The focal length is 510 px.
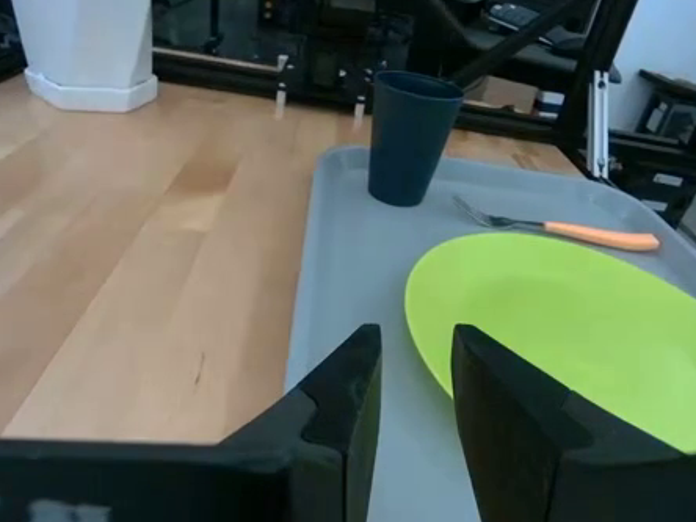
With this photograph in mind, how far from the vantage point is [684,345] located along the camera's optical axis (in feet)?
1.146

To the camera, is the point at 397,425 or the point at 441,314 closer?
the point at 397,425

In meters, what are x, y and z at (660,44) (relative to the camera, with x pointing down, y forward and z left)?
(-1.135, 2.561, -1.640)

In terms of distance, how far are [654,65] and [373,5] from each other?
265.3 cm

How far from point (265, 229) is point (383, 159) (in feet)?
0.421

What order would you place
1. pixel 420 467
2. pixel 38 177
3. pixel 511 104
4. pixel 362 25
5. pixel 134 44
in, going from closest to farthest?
pixel 420 467 < pixel 38 177 < pixel 134 44 < pixel 362 25 < pixel 511 104

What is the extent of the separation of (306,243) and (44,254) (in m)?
0.173

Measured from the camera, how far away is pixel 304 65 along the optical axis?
2.279 ft

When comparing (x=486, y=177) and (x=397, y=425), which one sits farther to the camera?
(x=486, y=177)

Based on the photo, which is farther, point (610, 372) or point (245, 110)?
point (245, 110)

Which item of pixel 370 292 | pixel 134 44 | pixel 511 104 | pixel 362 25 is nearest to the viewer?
pixel 370 292

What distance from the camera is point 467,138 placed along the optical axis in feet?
2.353

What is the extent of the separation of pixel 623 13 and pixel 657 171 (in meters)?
0.242

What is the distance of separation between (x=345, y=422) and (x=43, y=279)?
1.048ft

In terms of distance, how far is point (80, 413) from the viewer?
24.7 centimetres

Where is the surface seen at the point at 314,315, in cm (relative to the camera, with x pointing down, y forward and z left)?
(3.3, 31.1, 2.0)

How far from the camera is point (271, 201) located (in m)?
0.458

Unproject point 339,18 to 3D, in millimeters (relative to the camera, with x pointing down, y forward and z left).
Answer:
(-302, 627, 10)

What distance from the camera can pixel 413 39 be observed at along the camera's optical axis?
1.076 meters

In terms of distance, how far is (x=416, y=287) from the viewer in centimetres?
34.3

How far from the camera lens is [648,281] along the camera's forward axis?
0.393 metres

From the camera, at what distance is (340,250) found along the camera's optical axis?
1.327 ft

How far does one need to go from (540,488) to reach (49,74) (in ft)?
2.065
